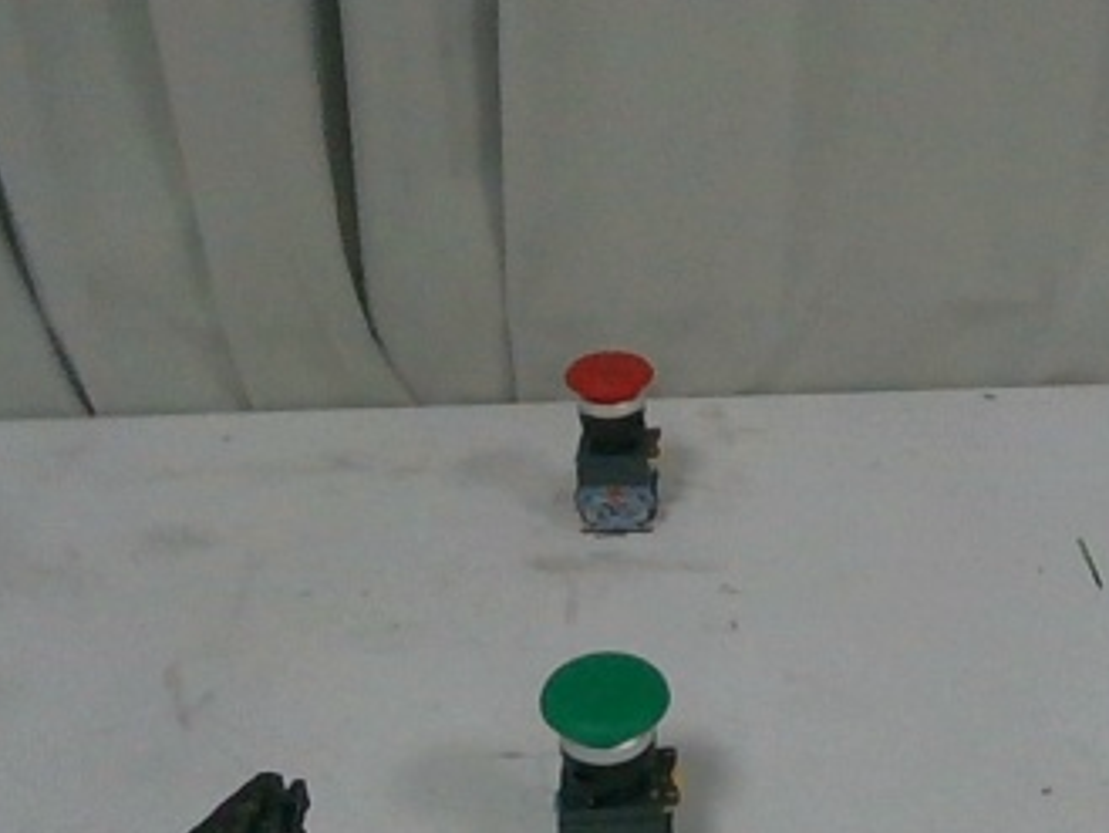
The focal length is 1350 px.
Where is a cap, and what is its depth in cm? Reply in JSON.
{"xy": [608, 699], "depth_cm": 38.8}
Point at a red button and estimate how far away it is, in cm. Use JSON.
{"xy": [608, 376], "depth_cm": 57.3}
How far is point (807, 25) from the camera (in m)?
0.586
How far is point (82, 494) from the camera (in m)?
0.645
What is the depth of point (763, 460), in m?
0.653
